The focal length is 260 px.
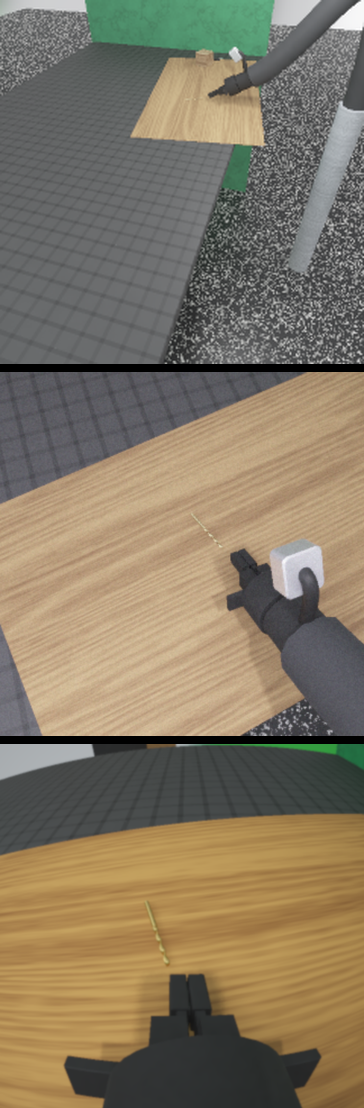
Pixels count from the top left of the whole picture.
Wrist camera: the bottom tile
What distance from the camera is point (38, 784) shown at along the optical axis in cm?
49.8

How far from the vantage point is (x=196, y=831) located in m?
0.273

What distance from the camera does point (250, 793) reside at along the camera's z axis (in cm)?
34.5

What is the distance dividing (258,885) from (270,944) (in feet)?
0.198

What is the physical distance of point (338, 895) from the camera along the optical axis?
197 mm

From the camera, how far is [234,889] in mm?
208

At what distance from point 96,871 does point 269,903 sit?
0.160m

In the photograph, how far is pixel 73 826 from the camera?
30.7 centimetres

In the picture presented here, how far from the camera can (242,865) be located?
22.9cm

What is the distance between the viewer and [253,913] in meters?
0.190

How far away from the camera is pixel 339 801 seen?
33.1 cm

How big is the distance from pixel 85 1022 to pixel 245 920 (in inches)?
5.08

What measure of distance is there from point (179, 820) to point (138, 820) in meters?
0.053

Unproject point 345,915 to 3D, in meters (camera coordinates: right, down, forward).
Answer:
(0.134, -0.005, 0.182)

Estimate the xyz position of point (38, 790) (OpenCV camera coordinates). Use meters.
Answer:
(-0.316, -0.293, 0.453)

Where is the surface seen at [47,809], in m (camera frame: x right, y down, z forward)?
(-0.226, -0.192, 0.363)

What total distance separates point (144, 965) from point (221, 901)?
0.078 metres
